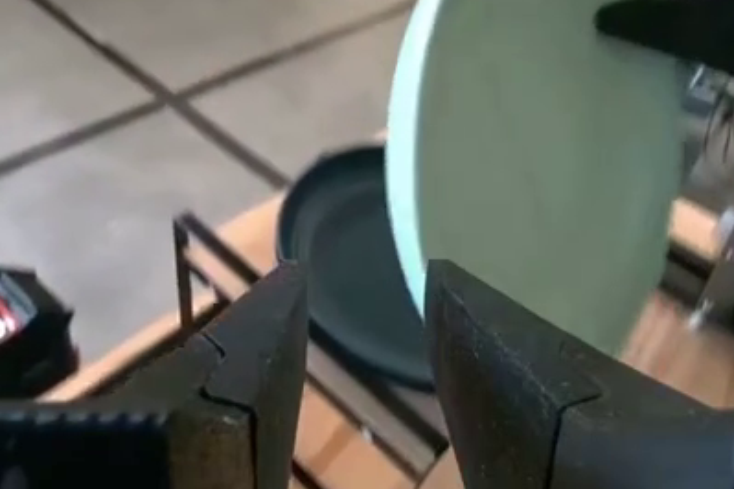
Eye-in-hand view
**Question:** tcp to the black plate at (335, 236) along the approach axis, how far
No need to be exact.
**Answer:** ~252 millimeters

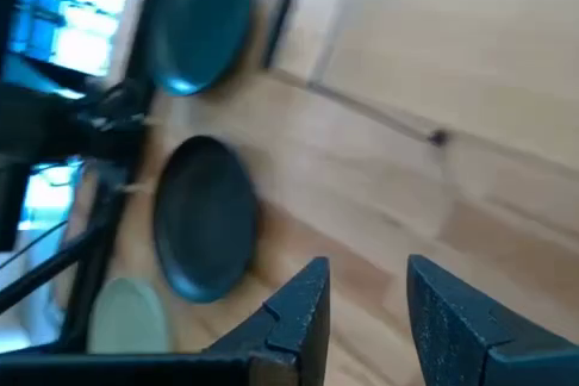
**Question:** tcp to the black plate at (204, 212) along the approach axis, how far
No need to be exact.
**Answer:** ~351 millimeters

